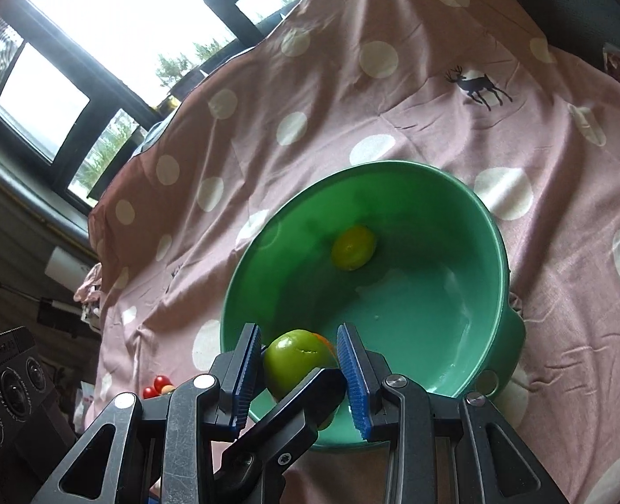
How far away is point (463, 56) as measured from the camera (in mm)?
280

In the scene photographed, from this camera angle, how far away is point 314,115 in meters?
0.421

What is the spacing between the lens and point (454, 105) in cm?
29.4

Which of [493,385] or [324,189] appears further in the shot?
[324,189]

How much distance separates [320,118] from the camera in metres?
0.418

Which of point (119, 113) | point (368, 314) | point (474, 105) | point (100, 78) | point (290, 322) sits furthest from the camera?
point (119, 113)

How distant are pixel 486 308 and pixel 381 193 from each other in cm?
12.6

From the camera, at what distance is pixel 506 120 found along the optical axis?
0.796 ft

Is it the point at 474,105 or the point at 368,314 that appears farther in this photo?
the point at 474,105

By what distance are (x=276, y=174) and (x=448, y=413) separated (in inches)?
16.28

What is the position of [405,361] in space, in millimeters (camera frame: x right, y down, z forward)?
(71, 79, 180)

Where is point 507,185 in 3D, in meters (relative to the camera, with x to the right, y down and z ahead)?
(0.188, -0.064, 0.205)

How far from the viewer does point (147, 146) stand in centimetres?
53.3

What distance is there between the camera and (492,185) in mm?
214

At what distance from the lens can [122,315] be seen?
1.670ft

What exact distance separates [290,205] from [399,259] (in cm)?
10.6

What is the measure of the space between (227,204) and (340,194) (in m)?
0.266
